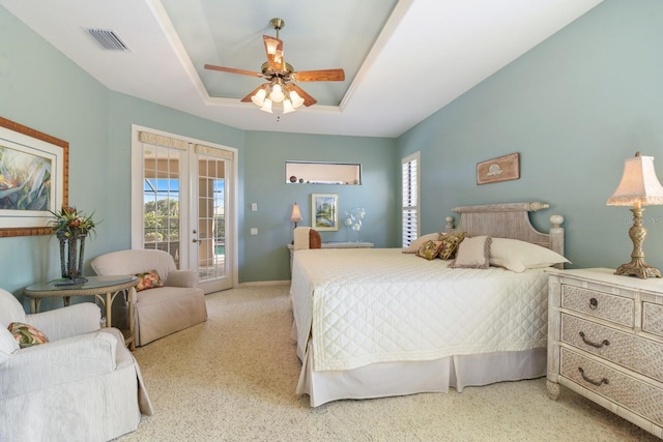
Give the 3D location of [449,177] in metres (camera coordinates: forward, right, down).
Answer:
(3.78, 1.56, -0.58)

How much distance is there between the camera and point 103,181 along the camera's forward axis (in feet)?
10.8

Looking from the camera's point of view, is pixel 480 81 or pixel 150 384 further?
pixel 480 81

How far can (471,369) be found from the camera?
1978 millimetres

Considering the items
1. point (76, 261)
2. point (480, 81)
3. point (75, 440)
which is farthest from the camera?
point (480, 81)

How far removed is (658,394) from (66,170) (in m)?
4.41

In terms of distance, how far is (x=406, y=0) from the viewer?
80.8 inches

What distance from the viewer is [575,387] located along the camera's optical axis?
169cm

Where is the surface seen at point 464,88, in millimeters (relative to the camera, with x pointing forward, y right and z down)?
(3311, 1551, -1545)

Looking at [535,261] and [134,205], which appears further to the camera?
[134,205]

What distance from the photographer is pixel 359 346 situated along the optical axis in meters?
1.76

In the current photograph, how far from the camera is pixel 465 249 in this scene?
2447 millimetres

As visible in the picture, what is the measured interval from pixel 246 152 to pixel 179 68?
2.07m

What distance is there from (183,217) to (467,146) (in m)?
3.95

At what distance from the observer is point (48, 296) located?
2.08 meters

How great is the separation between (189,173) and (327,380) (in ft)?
11.9

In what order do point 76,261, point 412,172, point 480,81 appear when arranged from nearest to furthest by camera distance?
point 76,261 → point 480,81 → point 412,172

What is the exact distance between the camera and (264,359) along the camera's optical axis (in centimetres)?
240

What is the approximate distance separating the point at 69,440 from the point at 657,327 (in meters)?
2.91

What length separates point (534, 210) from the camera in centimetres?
251

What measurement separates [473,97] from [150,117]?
4.04 metres

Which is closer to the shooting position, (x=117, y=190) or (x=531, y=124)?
(x=531, y=124)

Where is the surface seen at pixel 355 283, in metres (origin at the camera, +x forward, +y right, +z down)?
(1.81, 0.16, 0.40)
